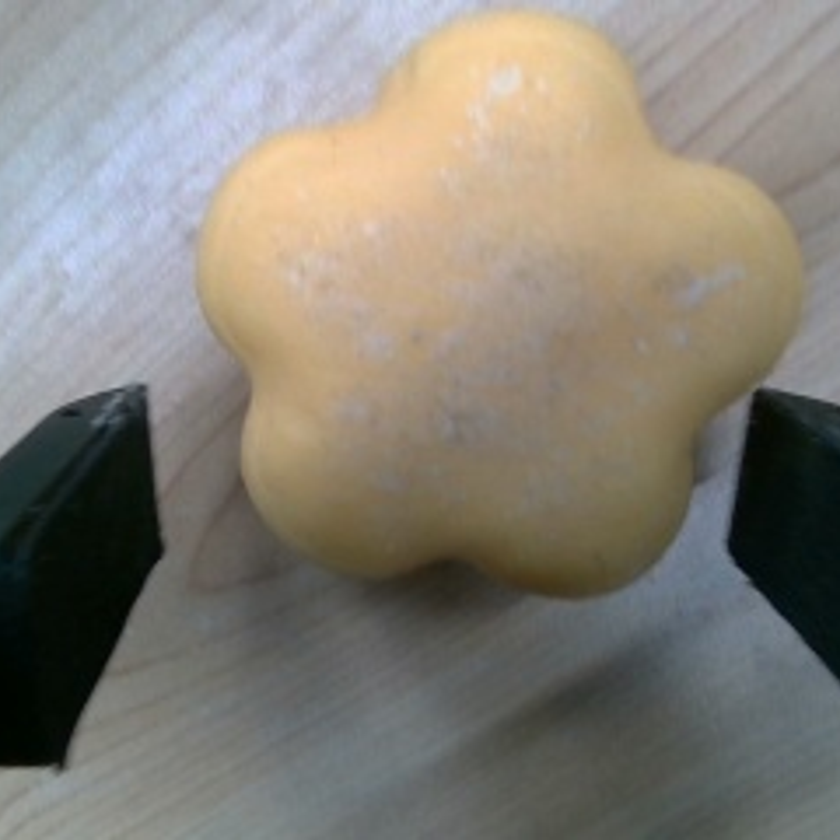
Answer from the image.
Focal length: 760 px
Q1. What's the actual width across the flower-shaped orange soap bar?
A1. The flower-shaped orange soap bar is approximately 5.4 cm in width.

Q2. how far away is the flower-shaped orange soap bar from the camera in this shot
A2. The flower-shaped orange soap bar is at a depth of 7.0 cm.

